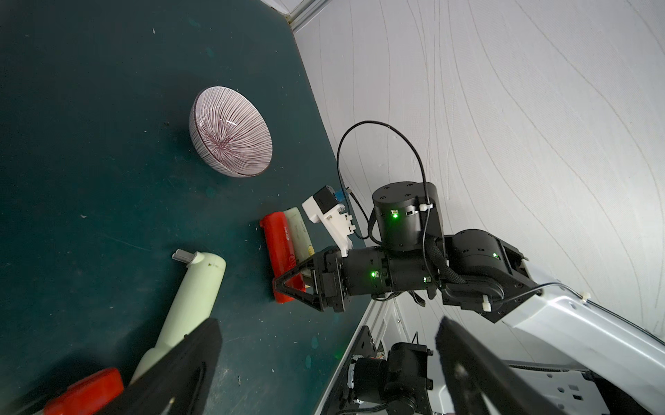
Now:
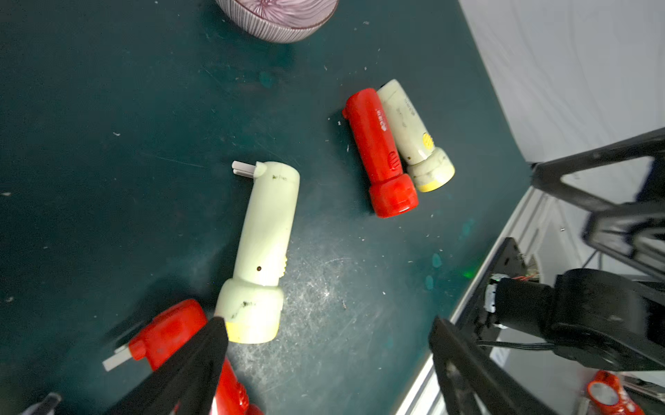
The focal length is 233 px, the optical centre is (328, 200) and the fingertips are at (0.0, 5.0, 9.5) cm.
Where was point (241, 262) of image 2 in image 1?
[168, 331]
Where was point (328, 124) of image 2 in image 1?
[248, 229]
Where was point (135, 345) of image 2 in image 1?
[52, 410]
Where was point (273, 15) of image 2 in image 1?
[225, 155]
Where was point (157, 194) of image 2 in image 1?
[101, 269]
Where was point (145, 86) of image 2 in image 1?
[119, 184]
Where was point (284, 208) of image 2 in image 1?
[211, 289]
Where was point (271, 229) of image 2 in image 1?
[199, 305]
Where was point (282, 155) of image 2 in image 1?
[211, 248]
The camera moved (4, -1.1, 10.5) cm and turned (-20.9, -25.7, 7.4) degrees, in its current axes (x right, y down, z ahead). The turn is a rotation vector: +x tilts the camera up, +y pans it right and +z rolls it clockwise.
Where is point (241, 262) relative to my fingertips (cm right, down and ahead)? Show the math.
Match in image 1: (168, 331)
Lens distortion: small
Without the rotation = (168, 331) rotated by (20.9, 25.7, -7.4) degrees = (310, 231)
Disparity in x = 310 − 241 = 69 px
Pixels from centre = 310 − 328 = -18 px
Depth = (focal length × move right − pixels from centre × move ahead) / disparity = (233 × 4 − (-18) × 10.5) / 69 = (932 − (-189)) / 69 = 1121 / 69 = 16.2 cm
Right of the camera ≈ -6.1 cm
Down from the camera ≈ 4.0 cm
From the fingertips = (right, down, depth) − fingertips = (-6.1, 4.0, 16.2) − (0.0, 5.0, 9.5) = (-6.1, -1.0, 6.7) cm
Between the fingers? no
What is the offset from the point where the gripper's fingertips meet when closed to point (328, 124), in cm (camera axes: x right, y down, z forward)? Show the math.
Match in image 1: (248, 229)
Lens distortion: small
Without the rotation = (248, 229) rotated by (20.9, 25.7, -7.4) degrees = (355, 145)
Disparity in x = 355 − 328 = 27 px
Pixels from centre = 355 − 328 = 27 px
Depth = (focal length × move right − pixels from centre × move ahead) / disparity = (233 × 4 − 27 × 10.5) / 27 = (932 − 283.5) / 27 = 648.5 / 27 = 24.0 cm
Right of the camera ≈ 0.0 cm
Down from the camera ≈ -7.3 cm
From the fingertips = (right, down, depth) − fingertips = (0.0, -7.3, 24.0) − (0.0, 5.0, 9.5) = (0.0, -12.3, 14.5) cm
Between the fingers? no
